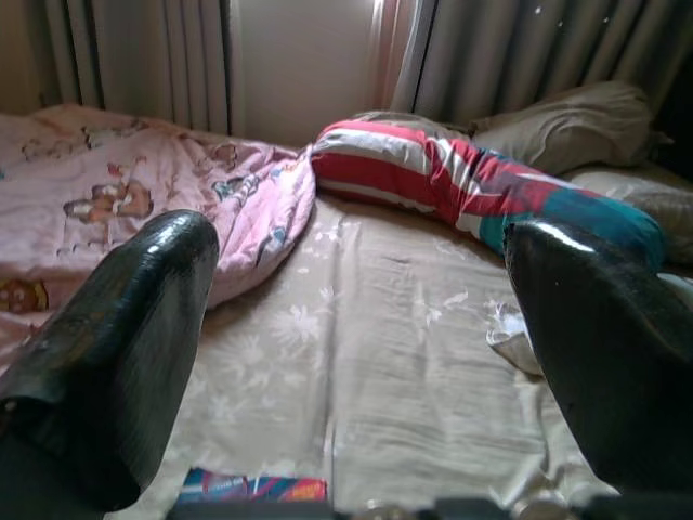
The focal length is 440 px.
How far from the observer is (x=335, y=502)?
18.38 inches

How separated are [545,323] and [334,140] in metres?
1.087

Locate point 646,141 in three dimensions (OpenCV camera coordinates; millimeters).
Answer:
(749, -290, 1064)

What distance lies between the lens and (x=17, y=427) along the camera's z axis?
5.1cm

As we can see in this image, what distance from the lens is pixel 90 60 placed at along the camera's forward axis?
1.414 metres

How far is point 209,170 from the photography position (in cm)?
113.7

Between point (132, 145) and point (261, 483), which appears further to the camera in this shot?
point (132, 145)

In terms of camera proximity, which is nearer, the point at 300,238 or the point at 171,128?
the point at 300,238

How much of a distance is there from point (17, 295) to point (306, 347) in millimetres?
402

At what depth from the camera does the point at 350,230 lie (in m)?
1.008

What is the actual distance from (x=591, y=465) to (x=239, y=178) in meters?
1.096

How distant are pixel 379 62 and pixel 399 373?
3.641 ft

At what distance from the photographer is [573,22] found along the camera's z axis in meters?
1.280

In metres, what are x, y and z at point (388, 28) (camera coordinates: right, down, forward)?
(0.134, -0.725, 1.356)

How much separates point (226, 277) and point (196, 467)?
290 mm

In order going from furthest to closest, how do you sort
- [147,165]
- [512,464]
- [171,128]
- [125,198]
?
[171,128]
[147,165]
[125,198]
[512,464]

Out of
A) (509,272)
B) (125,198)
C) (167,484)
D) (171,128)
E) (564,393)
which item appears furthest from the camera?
(171,128)

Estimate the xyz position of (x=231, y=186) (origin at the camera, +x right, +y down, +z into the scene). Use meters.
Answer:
(-0.278, -0.172, 1.047)

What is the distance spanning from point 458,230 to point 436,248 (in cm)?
12.2

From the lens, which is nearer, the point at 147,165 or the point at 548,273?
the point at 548,273

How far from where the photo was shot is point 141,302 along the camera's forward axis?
0.064 metres

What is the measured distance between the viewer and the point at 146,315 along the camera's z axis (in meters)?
0.064

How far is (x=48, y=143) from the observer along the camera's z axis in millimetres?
1115
